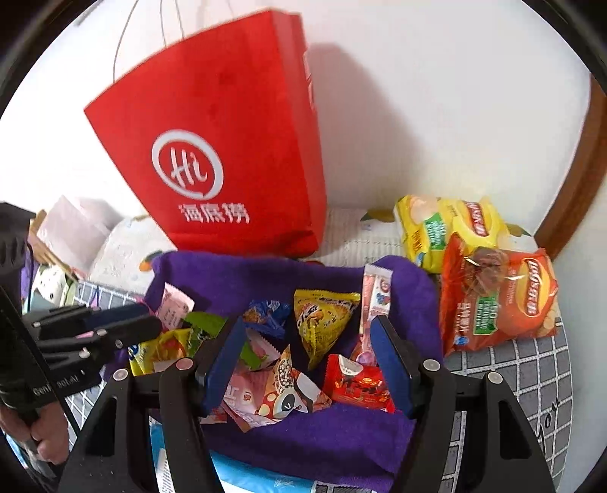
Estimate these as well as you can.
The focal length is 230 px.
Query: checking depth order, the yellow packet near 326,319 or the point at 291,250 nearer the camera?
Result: the yellow packet near 326,319
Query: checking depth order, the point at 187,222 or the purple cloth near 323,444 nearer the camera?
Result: the purple cloth near 323,444
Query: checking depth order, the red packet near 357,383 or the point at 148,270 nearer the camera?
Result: the red packet near 357,383
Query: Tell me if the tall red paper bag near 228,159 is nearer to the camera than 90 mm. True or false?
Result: false
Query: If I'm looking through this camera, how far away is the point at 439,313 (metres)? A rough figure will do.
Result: 0.20 m
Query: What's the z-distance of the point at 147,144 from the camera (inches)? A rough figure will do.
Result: 7 in
